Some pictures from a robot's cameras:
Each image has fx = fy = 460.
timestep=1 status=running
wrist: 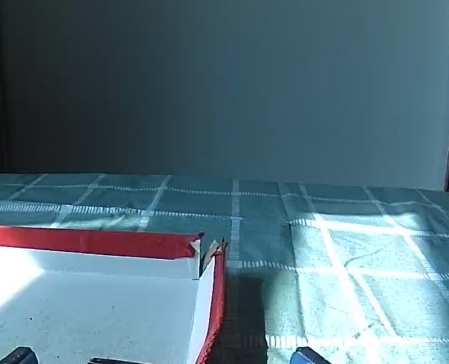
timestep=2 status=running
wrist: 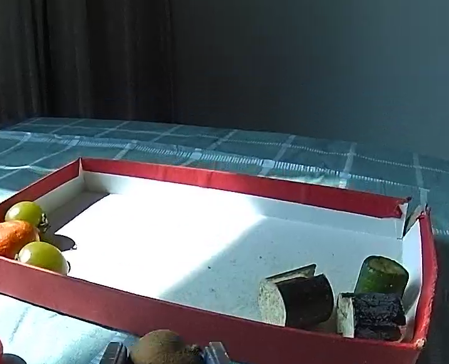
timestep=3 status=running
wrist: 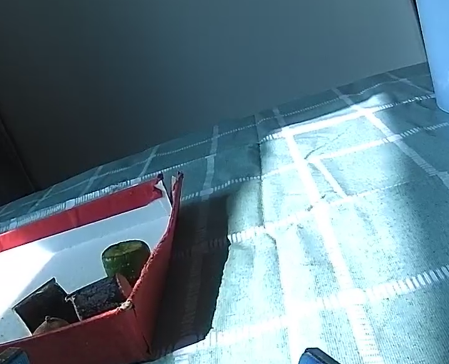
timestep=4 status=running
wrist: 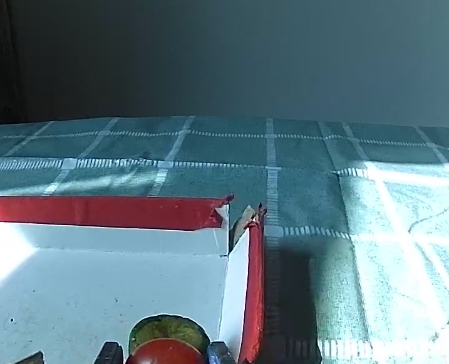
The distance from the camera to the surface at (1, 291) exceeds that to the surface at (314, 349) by 3 centimetres.
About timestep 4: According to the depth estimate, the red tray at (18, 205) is 27 centimetres from the camera.
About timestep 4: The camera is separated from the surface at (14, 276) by 25 centimetres.
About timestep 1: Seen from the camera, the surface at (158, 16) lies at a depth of 113 centimetres.
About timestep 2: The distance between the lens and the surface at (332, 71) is 119 centimetres.
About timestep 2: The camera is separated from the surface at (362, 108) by 118 centimetres.
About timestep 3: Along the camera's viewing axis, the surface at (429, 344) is 18 centimetres out.
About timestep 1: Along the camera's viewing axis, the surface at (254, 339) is 28 centimetres out.
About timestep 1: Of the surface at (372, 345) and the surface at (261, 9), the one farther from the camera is the surface at (261, 9).
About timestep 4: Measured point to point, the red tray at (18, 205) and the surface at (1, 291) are 6 centimetres apart.
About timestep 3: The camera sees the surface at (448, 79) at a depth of 42 centimetres.
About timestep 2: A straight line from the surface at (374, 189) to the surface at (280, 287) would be 27 centimetres long.
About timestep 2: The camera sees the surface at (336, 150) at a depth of 62 centimetres.
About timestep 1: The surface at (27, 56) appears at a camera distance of 125 centimetres.
